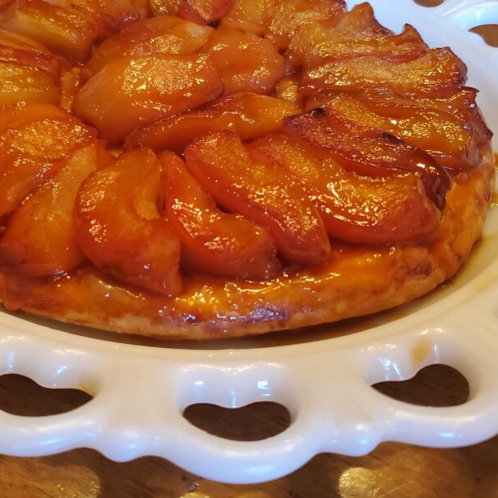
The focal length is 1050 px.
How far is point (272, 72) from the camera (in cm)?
43.4
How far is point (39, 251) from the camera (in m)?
0.353
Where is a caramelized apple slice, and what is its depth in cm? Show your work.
Location: (354, 194)
Edge pixels: (248, 147), (432, 231)
Size in pixels = sqrt((432 - 248)^2 + (231 - 147)^2) = 202 px
True size ≈ 7.1 cm
Distance = focal length * true size / size in pixels = 1050 * 7.1 / 202 = 36.9 cm
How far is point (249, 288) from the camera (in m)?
0.359
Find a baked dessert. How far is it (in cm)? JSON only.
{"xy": [176, 148], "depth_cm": 39.4}
